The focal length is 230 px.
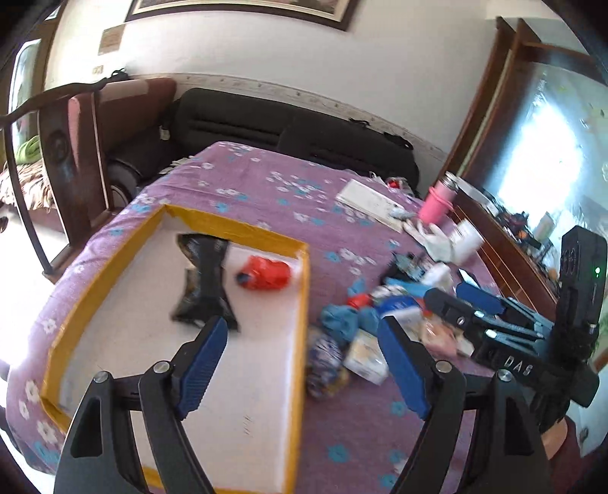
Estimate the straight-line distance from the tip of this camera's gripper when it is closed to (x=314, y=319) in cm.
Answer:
16.9

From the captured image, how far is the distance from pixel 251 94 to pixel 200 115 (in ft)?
1.368

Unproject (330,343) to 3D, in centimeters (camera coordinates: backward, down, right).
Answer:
(-24.3, 9.7, 3.0)

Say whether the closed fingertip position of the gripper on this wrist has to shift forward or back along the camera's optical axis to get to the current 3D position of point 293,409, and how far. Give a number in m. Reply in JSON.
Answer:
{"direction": "forward", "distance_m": 0.038}

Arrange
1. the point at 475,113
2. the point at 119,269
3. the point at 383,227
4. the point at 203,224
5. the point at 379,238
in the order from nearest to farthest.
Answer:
the point at 119,269, the point at 203,224, the point at 379,238, the point at 383,227, the point at 475,113

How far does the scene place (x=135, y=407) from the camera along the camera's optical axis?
0.056m

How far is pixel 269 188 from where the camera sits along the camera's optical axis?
1.731 feet

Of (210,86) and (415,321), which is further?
(210,86)

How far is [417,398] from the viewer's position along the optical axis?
0.215 ft

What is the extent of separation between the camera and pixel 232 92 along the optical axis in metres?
1.381

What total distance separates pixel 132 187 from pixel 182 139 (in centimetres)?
51.9

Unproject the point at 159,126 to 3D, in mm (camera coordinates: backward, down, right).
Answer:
(-1240, -915, -1020)

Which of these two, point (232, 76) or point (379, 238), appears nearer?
point (379, 238)

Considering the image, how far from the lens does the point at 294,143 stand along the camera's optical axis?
141.0cm

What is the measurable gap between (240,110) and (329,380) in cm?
162.2

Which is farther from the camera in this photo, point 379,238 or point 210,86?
point 210,86

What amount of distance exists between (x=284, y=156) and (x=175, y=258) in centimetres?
56.0

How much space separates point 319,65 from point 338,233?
156.6cm

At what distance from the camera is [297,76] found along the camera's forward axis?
4.388 ft

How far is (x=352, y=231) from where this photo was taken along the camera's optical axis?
48.5cm

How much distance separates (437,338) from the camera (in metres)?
0.293

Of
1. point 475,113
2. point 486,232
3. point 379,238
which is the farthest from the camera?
point 475,113

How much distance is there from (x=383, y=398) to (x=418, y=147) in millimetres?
1990

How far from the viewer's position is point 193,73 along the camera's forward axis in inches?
48.80

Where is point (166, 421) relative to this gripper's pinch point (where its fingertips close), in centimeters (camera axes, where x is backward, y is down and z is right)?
(8.3, 1.5, -4.0)

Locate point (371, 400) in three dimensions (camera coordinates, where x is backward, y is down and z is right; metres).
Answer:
(-0.224, 0.167, 0.080)

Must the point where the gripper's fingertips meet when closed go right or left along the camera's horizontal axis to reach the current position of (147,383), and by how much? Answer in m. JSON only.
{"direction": "left", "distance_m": 0.055}
